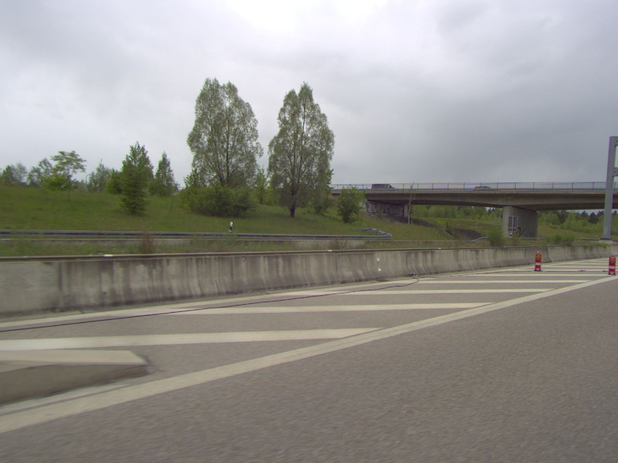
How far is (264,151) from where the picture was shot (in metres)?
45.9

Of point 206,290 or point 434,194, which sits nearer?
point 206,290

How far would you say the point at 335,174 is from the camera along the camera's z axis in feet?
189

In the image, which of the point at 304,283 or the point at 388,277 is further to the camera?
the point at 388,277

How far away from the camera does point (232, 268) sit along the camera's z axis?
9366 mm

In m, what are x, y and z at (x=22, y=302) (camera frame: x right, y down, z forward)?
(-4.65, 1.11, 6.53)

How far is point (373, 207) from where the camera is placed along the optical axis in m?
79.5

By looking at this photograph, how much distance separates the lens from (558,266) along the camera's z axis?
20772mm

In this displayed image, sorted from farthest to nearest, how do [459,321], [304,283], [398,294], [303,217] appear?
[303,217], [304,283], [398,294], [459,321]

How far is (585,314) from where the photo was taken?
8085 mm

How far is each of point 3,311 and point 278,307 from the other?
4.52 metres

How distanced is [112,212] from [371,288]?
1067 inches

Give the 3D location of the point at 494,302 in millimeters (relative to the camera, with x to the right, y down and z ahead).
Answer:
(4098, 1509, 9215)

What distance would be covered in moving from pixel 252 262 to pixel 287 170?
115 ft

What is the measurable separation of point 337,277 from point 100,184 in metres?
70.0

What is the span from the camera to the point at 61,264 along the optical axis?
7042 mm

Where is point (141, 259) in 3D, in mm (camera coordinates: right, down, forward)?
(-3418, 537, 8286)

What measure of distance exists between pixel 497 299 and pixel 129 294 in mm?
7969

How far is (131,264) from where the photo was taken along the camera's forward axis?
25.7 ft

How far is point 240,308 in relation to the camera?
7640 millimetres

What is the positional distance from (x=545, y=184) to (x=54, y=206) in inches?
2552

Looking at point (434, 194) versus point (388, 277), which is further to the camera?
point (434, 194)

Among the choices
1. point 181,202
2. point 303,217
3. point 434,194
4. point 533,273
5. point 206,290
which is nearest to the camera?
point 206,290
